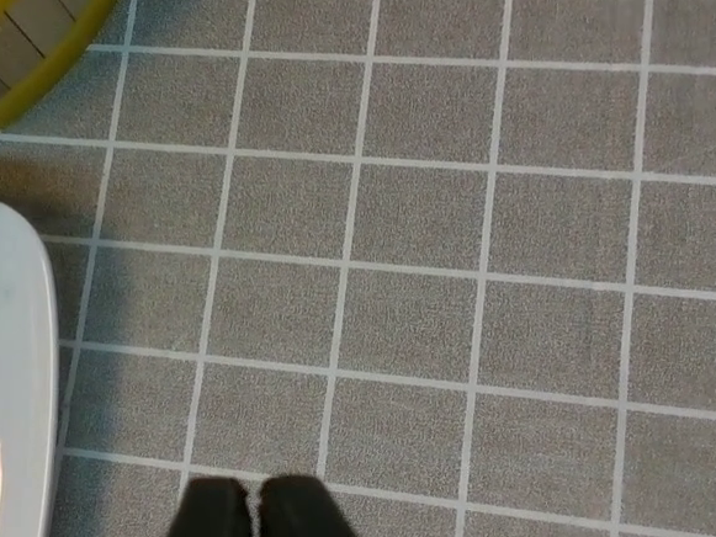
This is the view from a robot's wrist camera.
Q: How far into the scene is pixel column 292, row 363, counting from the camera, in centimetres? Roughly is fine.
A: 39
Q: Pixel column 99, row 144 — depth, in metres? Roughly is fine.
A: 0.42
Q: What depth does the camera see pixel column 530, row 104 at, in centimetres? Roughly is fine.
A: 41
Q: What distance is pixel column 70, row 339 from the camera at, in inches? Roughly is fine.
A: 16
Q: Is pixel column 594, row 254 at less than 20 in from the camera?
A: yes
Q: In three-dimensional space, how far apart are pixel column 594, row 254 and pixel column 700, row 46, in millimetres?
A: 83
